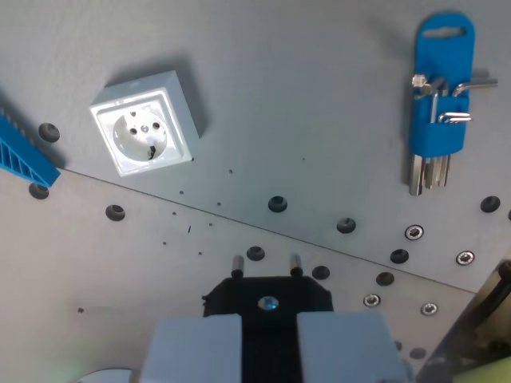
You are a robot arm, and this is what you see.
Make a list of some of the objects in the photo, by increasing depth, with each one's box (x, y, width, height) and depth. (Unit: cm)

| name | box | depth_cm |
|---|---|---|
| blue hex key set | [409, 13, 88, 182] | 37.6 |
| white power socket | [90, 71, 109, 105] | 38.1 |
| blue plastic part | [410, 14, 65, 144] | 38.5 |
| blue plastic part | [0, 116, 60, 72] | 39.6 |

